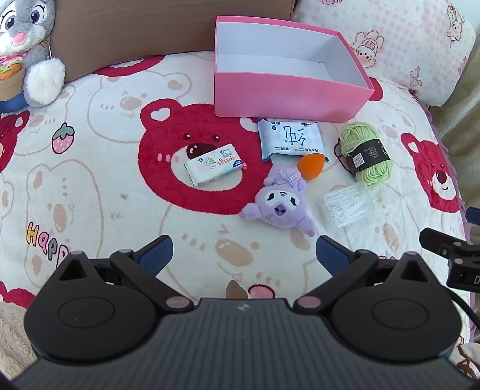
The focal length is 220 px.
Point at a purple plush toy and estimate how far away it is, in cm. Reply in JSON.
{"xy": [280, 203], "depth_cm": 31.0}
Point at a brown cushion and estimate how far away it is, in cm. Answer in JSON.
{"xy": [95, 34], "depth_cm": 34.3}
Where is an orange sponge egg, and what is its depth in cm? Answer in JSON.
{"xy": [310, 164], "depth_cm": 34.2}
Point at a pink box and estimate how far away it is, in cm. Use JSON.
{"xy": [275, 68], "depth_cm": 46.7}
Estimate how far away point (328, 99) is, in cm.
35.9
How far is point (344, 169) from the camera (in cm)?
38.7
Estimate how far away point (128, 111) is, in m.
0.389
